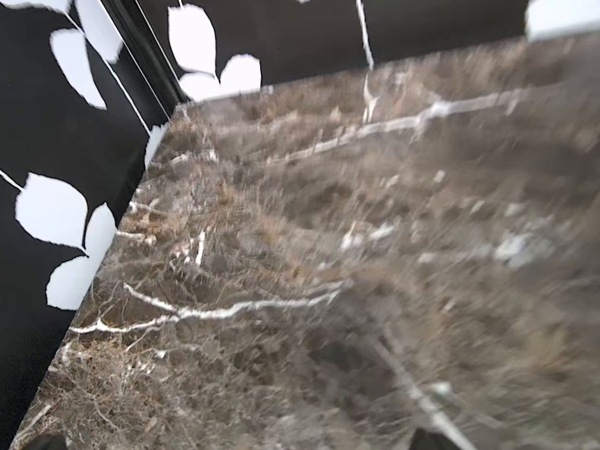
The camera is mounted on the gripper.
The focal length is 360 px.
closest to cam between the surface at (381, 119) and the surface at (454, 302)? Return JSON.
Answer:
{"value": "surface at (454, 302)"}
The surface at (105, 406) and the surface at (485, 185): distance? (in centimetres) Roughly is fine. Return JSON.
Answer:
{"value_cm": 37}
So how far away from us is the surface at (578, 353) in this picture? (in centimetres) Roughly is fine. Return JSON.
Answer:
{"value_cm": 25}
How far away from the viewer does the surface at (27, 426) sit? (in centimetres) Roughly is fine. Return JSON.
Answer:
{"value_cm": 29}
